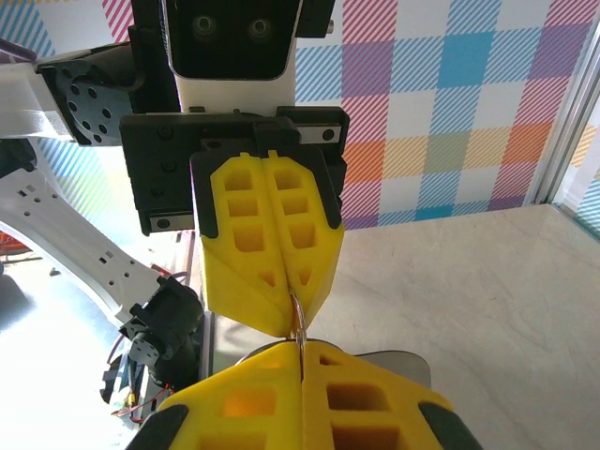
Query: Compute the depth of the point at (x=66, y=102) in camera coordinates. In cm, please. Digits only.
Result: 24
Query: Compute the depth of the point at (x=313, y=208) in camera coordinates. In cm, please. Digits only.
Result: 13
Query: Compute the depth of the point at (x=556, y=232) in camera coordinates. In cm, please. Digits only.
Result: 71
Query: Compute the depth of the point at (x=362, y=222) in camera coordinates. In cm, please. Digits only.
Result: 81
Query: Compute the depth of the point at (x=569, y=148) in camera coordinates. In cm, please. Digits only.
Result: 74
Query: Compute the depth of the point at (x=387, y=327) in camera coordinates. In cm, please. Digits only.
Result: 55
